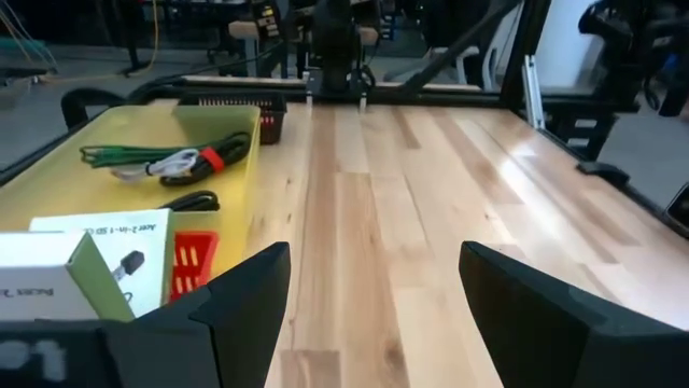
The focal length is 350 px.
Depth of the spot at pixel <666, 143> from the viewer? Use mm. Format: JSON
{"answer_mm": 3018}

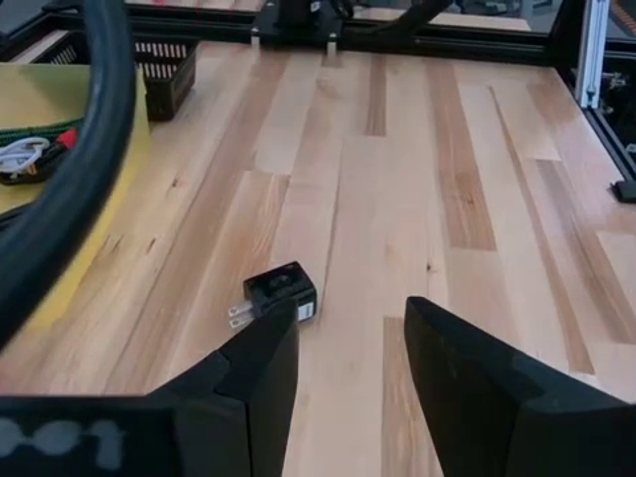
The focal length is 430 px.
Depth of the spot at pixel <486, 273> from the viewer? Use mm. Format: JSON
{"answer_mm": 328}

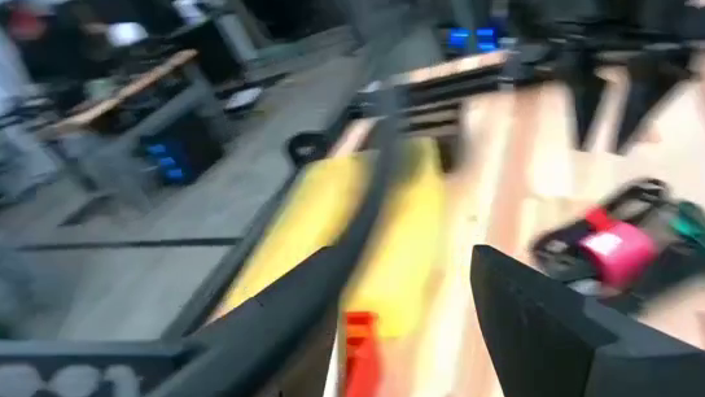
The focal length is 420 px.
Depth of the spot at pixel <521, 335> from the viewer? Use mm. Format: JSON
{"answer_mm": 77}

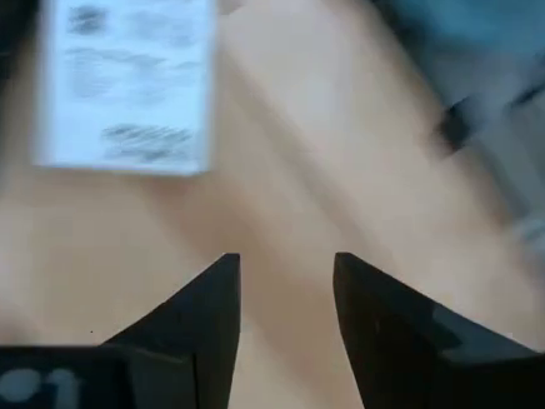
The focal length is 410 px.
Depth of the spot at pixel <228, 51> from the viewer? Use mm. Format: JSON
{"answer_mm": 270}

